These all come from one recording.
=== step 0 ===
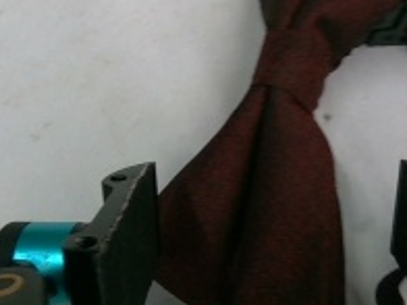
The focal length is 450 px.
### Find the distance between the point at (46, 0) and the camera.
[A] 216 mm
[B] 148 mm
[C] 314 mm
B

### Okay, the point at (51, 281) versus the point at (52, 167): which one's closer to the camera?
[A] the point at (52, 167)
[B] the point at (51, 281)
B

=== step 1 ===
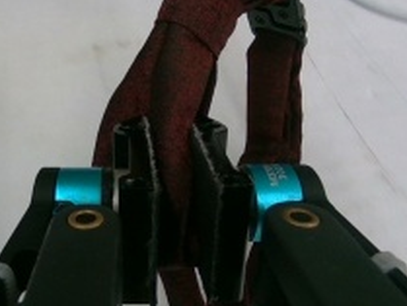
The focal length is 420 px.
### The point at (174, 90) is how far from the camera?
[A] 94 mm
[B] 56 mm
A

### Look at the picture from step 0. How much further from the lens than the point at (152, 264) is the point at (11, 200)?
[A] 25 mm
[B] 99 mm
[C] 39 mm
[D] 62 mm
C

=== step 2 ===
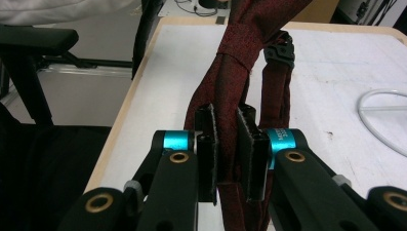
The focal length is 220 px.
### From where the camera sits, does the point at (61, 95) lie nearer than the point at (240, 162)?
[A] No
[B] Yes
A

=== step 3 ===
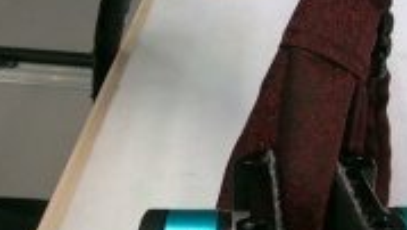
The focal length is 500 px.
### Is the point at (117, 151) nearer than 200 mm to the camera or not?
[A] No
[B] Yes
A

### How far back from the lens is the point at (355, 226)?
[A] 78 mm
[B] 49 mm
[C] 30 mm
A

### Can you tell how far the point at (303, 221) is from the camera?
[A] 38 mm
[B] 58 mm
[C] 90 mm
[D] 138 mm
C

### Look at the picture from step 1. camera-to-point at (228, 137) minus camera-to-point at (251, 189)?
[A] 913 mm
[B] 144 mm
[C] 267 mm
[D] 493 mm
B

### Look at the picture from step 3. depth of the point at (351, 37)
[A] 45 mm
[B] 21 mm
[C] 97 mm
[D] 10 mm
C

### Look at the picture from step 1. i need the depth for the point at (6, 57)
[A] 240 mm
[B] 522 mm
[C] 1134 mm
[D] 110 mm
A

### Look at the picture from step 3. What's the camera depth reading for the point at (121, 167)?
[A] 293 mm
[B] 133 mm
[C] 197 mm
A

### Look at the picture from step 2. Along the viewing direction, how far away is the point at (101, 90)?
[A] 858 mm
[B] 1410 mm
B

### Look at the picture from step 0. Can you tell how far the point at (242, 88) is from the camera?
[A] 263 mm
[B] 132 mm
B

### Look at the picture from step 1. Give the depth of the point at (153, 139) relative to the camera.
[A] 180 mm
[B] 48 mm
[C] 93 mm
C

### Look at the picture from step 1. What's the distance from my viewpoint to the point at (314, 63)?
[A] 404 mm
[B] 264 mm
B

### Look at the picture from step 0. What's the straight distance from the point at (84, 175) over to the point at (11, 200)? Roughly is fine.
21 mm

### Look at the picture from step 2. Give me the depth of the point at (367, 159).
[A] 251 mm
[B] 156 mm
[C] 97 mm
A

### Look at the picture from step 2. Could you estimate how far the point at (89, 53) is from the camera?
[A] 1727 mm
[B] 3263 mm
A

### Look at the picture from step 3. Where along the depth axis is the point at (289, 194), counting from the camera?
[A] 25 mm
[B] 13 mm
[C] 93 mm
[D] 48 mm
C

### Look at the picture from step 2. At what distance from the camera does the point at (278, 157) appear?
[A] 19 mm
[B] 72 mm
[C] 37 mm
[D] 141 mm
B

